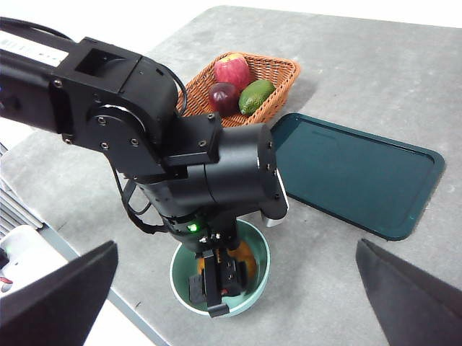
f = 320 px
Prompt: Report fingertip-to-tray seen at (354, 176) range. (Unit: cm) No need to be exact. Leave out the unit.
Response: 39

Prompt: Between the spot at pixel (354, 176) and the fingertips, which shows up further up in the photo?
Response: the spot at pixel (354, 176)

